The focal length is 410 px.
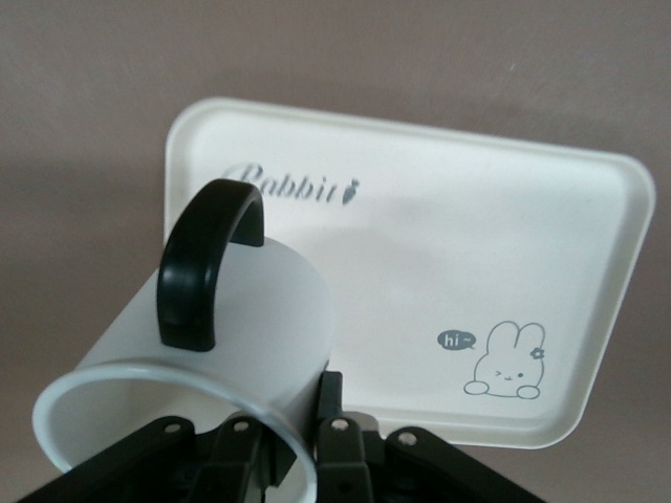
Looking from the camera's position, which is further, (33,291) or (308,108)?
(33,291)

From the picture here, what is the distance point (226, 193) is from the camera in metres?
0.133

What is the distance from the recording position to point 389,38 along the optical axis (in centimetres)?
23.5

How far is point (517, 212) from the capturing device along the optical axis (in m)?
0.265

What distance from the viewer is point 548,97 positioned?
9.75 inches

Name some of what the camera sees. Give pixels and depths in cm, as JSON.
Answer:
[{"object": "tray", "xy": [472, 241], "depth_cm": 26.9}, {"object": "white cup", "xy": [242, 326], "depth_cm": 14.1}]

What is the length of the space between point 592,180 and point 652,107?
0.180 ft

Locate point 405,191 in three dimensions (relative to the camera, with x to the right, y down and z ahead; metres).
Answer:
(0.042, -0.041, 0.258)

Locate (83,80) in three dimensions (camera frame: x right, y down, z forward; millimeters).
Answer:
(-150, -103, 236)

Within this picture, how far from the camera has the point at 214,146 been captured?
244 millimetres

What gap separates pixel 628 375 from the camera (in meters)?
0.305

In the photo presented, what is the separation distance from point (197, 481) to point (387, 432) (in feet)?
0.804

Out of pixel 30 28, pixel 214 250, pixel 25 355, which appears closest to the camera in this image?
pixel 214 250

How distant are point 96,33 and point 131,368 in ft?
0.689

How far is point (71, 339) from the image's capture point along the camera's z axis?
0.280 metres

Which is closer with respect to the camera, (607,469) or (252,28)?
(252,28)

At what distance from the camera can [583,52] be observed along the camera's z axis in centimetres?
24.1

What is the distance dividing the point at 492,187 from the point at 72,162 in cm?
26.3
